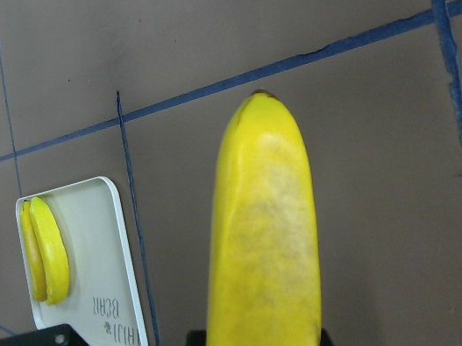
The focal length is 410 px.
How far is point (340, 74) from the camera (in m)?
0.33
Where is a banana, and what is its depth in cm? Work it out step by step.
Location: (265, 271)
Endpoints: (212, 218), (315, 218)
Span in pixels = 315 - 212 = 103 px
True span: about 3.6 cm
Depth = focal length * true span / span in pixels = 410 * 3.6 / 103 = 14.3 cm
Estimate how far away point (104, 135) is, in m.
0.58
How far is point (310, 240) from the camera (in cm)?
13.6
